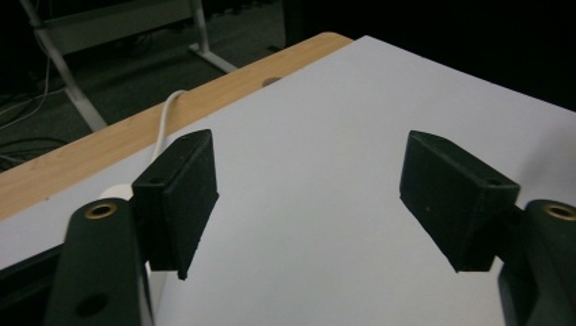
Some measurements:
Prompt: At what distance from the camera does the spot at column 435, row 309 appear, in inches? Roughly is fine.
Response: 10 in

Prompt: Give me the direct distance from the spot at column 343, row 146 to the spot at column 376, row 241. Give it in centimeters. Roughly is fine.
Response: 14 cm

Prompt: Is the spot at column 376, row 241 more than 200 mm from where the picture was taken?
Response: yes

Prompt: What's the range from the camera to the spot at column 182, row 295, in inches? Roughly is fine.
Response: 10 in

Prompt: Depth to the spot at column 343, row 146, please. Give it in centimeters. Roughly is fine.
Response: 38 cm

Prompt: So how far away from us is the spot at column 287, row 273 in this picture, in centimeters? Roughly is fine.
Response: 26 cm

